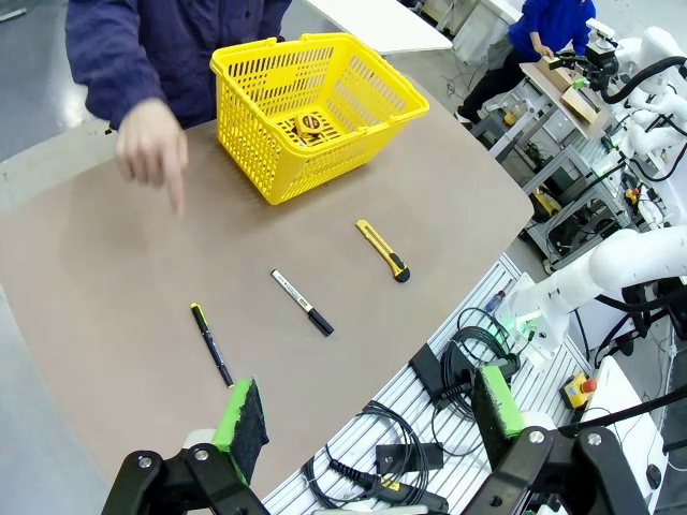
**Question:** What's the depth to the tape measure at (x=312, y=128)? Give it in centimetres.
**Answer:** 79.0 cm

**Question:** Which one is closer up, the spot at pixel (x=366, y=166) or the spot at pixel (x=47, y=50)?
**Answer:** The spot at pixel (x=366, y=166)

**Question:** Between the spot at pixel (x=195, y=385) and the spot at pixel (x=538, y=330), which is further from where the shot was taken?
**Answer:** The spot at pixel (x=538, y=330)

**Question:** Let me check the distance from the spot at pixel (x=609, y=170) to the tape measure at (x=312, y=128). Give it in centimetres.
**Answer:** 191.2 cm

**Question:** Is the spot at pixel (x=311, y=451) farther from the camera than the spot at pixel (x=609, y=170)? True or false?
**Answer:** False

